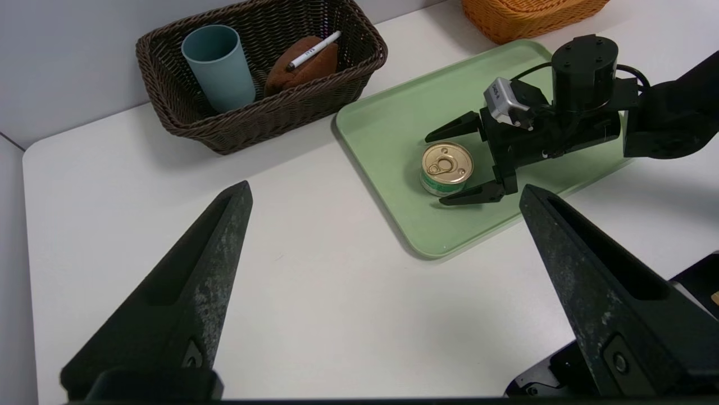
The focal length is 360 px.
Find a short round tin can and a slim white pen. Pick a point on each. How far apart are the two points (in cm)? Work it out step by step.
Short round tin can: pixel (447, 165), depth ≈ 46.0 cm
Slim white pen: pixel (300, 59), depth ≈ 47.2 cm
Offset across the image ≈ 23.5 cm
Depth offset = 47.2 - 46.0 = 1.2 cm
Total distance = √(offset across the image² + depth offset²) = √(23.5² + 1.2²) = 23.5 cm
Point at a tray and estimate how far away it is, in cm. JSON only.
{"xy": [385, 122], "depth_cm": 53.6}
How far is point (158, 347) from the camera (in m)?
0.065
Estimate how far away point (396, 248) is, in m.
0.444
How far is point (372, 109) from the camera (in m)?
0.550
